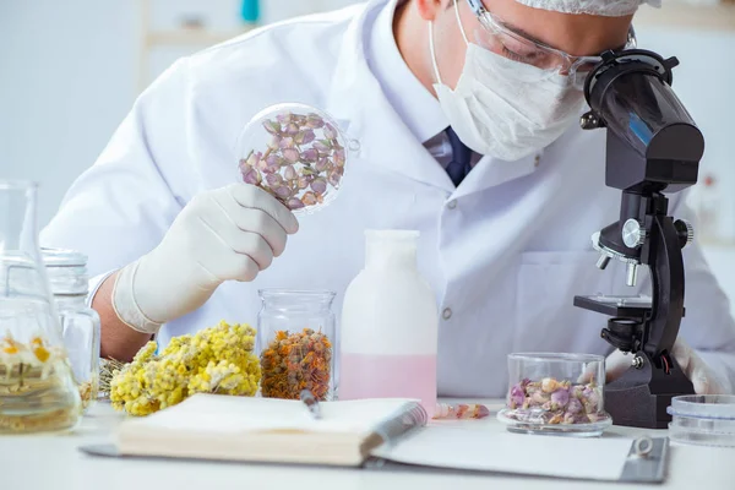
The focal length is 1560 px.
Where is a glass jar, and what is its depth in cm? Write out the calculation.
Position in the image: (76, 319)
Edge pixels: (61, 250), (91, 406)
Size in the image = √((91 − 61)² + (406 − 250)²) = 159 px
Actual size ≈ 12.5 cm
Distance from the camera = focal length × actual size / size in the image = 1560 × 12.5 / 159 = 122.6 cm
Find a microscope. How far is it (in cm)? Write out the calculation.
Position in the image: (644, 226)
Edge pixels: (641, 49), (648, 428)
Size in the image = √((648 − 641)² + (428 − 49)²) = 379 px
Actual size ≈ 31.2 cm
Distance from the camera = focal length × actual size / size in the image = 1560 × 31.2 / 379 = 128.4 cm
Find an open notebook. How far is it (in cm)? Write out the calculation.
Position in the image: (375, 439)
Edge pixels: (81, 448), (664, 458)
Size in the image = √((664 − 81)² + (458 − 448)²) = 583 px
Actual size ≈ 40.6 cm
Distance from the camera = focal length × actual size / size in the image = 1560 × 40.6 / 583 = 108.6 cm
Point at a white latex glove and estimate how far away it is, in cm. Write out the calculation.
Position in the image: (203, 255)
Edge pixels: (118, 314), (277, 201)
Size in the image = √((277 − 118)² + (314 − 201)²) = 195 px
Actual size ≈ 16.6 cm
Distance from the camera = focal length × actual size / size in the image = 1560 × 16.6 / 195 = 132.8 cm
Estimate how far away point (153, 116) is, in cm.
163.1
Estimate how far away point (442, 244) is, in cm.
157.1
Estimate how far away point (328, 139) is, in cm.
125.5
